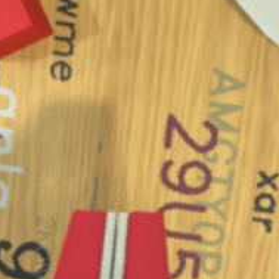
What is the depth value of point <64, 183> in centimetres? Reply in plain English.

The camera sees point <64, 183> at a depth of 21.9 cm.

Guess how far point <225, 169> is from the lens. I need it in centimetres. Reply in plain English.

Seen from the camera, point <225, 169> lies at a depth of 21.0 cm.

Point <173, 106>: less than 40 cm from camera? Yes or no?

Yes.

